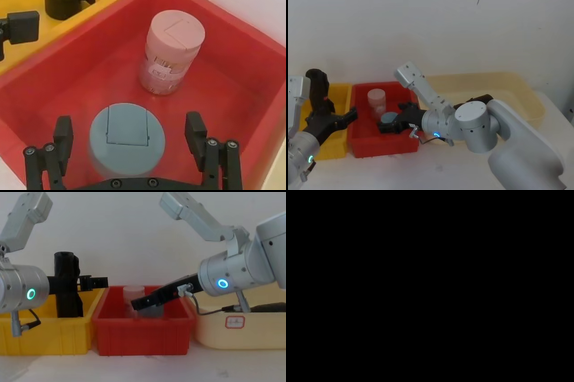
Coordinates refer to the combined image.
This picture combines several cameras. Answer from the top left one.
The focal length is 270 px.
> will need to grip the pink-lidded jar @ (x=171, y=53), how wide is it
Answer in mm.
Approx. 47 millimetres.
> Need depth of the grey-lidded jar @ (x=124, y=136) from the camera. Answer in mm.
Approx. 172 millimetres.
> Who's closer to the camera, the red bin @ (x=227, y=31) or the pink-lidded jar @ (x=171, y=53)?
The pink-lidded jar.
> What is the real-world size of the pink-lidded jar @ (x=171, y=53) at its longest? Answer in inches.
Approx. 3.4 inches.
